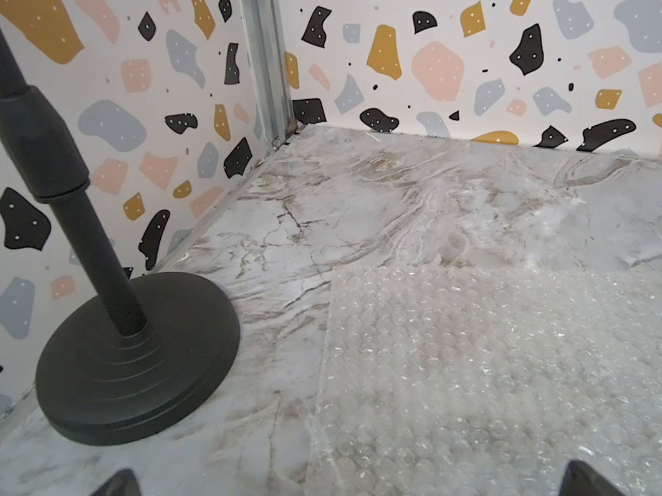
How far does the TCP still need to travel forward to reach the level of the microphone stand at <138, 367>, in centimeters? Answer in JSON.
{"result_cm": 12}

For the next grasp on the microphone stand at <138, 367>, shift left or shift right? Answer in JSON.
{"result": "left"}

